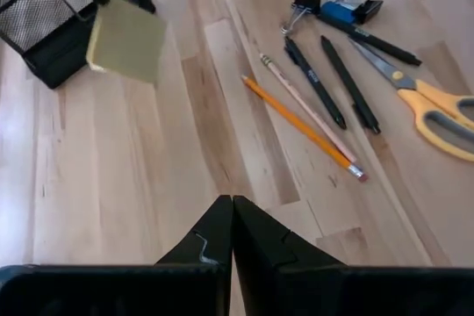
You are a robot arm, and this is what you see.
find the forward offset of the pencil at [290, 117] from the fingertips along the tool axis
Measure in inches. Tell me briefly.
9.0 inches from the fingertips.
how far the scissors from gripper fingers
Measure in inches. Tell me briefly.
roughly 11.8 inches
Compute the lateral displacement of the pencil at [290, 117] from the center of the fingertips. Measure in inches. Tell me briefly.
Probably 3.2 inches right.
